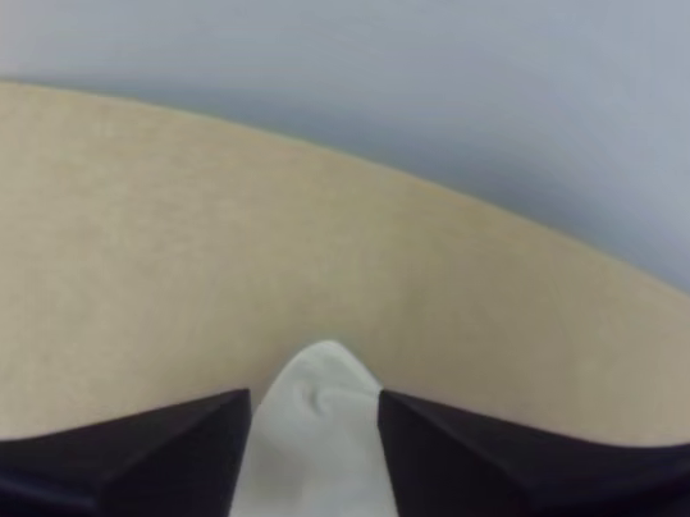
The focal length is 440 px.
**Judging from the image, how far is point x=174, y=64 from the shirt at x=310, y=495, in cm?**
20.0 centimeters

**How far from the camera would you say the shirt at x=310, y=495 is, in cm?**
Depth: 13.7 centimeters.

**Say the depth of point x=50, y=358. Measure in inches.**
Point x=50, y=358 sits about 5.3 inches away.

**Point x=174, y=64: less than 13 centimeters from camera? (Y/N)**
N.

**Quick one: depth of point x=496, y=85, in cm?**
The camera is 18.9 centimeters from point x=496, y=85.

